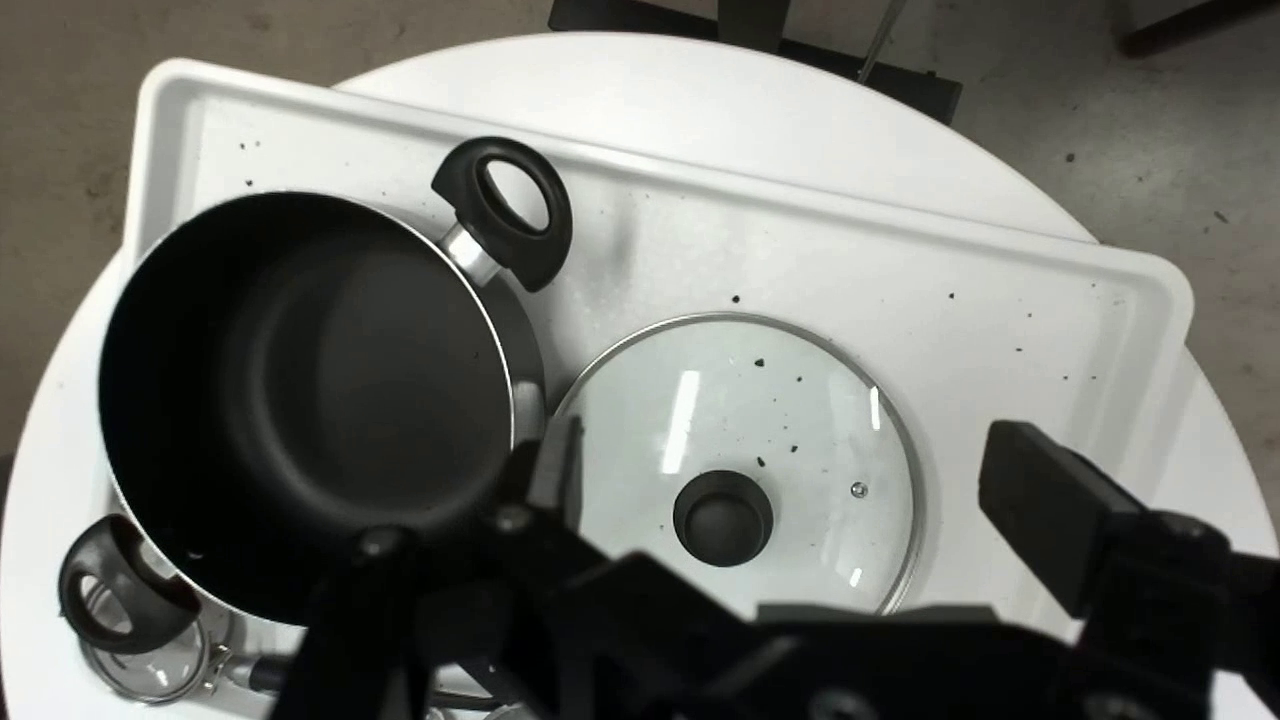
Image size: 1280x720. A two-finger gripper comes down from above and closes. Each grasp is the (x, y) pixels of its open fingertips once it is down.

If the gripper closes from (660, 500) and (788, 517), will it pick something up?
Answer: Yes

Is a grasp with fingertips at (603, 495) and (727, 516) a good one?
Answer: No

